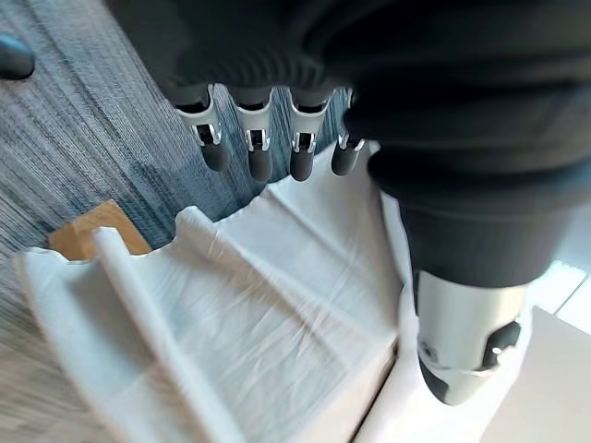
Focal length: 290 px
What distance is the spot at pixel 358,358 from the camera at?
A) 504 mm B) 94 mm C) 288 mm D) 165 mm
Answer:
C
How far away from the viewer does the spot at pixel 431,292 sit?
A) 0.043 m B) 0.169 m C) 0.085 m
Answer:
C
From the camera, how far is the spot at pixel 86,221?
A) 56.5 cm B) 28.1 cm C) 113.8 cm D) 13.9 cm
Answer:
A
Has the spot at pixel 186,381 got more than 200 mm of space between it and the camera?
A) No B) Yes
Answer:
B
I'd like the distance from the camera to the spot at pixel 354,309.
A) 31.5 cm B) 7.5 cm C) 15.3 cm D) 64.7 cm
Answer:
A
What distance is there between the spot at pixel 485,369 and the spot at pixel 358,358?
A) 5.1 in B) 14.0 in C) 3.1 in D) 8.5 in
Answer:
D
